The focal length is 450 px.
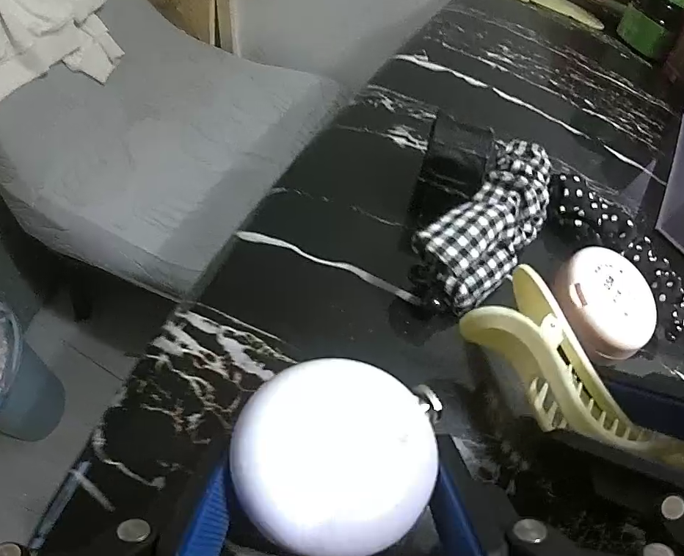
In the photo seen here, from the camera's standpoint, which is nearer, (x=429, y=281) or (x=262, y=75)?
(x=429, y=281)

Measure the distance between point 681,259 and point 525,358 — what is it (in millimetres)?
169

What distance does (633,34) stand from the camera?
384 millimetres

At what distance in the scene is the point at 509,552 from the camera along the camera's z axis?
0.226 feet

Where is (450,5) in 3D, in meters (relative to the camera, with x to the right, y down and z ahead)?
(0.103, -0.263, 0.368)

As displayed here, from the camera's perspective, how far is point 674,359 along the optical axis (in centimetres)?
17.4

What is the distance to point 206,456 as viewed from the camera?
9.8 cm

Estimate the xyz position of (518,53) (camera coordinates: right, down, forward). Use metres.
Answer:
(0.145, -0.188, 0.320)

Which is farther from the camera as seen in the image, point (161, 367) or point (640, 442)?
point (161, 367)

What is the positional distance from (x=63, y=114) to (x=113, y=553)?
699mm

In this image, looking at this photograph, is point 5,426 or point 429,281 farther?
point 5,426

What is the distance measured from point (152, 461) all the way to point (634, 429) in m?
0.16

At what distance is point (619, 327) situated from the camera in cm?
15.4

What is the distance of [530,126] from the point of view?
0.26 m

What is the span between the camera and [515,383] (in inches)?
6.34

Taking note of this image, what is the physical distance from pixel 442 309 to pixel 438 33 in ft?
0.85

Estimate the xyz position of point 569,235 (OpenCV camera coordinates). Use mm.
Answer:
(113, -23, 204)

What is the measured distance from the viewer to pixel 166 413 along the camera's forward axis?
0.14 m

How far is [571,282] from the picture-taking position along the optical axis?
0.535 feet

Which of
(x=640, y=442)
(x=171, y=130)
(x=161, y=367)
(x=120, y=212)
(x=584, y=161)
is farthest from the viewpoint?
(x=171, y=130)

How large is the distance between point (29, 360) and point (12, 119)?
1.458ft

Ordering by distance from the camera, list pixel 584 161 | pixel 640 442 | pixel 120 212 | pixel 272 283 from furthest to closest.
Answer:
pixel 120 212, pixel 584 161, pixel 272 283, pixel 640 442

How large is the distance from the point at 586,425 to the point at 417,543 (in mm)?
65
